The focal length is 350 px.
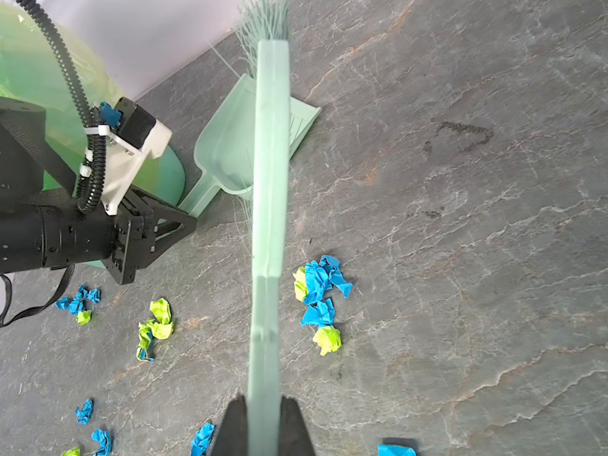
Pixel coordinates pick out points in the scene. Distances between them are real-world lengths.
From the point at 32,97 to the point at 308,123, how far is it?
0.873 feet

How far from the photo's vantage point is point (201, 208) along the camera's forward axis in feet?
1.384

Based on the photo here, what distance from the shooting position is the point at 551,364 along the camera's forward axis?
0.233 meters

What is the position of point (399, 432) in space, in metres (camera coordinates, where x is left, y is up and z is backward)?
(-0.066, -0.135, -0.259)

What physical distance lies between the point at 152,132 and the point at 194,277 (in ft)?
0.581

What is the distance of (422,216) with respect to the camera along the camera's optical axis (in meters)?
0.297

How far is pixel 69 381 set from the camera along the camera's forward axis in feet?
1.540

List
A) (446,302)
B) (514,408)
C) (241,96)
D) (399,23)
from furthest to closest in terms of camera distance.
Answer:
(241,96), (399,23), (446,302), (514,408)

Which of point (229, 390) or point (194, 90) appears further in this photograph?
point (194, 90)

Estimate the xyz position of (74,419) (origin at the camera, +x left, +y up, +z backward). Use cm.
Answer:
(31.3, -24.4, -43.9)

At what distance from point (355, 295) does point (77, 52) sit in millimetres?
341

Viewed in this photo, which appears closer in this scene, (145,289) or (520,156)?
(520,156)

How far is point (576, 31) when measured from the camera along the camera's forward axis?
0.934 ft

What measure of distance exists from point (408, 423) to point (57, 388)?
503 mm

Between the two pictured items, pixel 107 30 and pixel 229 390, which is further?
pixel 107 30

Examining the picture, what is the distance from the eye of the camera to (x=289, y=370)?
0.311m

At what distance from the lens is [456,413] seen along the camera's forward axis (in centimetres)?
24.7

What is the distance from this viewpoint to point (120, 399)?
15.96 inches

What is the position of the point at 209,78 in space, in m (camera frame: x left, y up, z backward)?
(0.148, 0.218, -0.519)

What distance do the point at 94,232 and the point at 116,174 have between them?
54 millimetres

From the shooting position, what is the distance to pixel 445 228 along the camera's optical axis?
0.937ft

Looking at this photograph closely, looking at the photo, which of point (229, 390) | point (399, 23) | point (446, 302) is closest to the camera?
point (446, 302)

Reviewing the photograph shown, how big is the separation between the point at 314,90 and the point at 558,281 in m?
0.280
